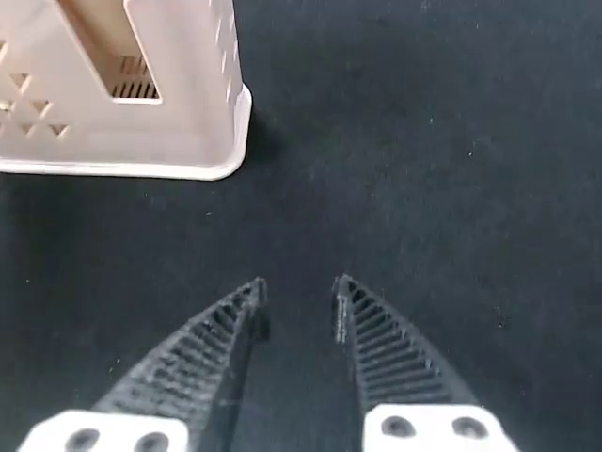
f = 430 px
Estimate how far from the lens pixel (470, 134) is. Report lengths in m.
0.227 m
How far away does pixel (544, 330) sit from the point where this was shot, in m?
0.186 m
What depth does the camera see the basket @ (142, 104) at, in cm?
19.1 cm
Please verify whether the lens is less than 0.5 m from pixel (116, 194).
yes
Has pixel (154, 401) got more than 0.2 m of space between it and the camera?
no
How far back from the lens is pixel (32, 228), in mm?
210 mm
